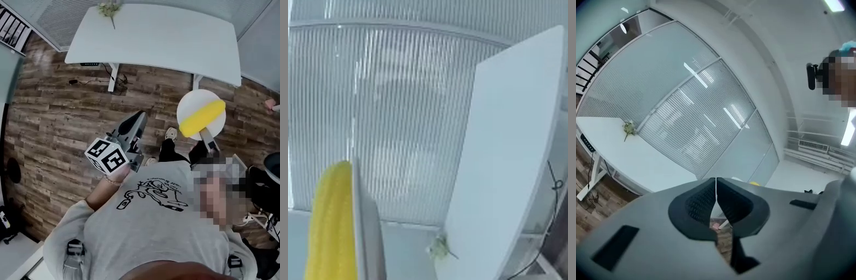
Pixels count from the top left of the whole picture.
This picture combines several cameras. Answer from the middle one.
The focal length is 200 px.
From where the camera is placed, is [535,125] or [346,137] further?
[346,137]

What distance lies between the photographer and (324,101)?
96.2 centimetres

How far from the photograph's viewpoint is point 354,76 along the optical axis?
96.9 centimetres

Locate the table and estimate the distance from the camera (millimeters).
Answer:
(506, 174), 639 millimeters

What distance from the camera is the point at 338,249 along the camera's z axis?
0.091 m

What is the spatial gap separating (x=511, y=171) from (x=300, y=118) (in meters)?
1.023

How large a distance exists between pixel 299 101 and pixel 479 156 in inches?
37.11

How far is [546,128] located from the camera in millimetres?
500

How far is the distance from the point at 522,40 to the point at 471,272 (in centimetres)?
115.3

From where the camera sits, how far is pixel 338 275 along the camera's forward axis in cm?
8.4

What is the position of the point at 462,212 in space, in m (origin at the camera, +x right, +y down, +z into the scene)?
(0.174, 0.337, 0.923)

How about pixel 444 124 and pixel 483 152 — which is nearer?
pixel 483 152

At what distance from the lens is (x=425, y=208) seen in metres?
1.130

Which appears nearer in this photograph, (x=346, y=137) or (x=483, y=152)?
(x=483, y=152)

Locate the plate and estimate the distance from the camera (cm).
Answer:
[363, 239], 8.3 cm

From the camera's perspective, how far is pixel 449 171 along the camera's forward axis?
111.1cm

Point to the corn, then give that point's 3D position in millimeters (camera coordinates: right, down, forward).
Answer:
[328,239], at (-56, 56, 94)

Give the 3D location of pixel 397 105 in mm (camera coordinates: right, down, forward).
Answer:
(-149, -176, 1023)

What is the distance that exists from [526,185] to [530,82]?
29.8cm

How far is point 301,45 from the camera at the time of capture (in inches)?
35.36
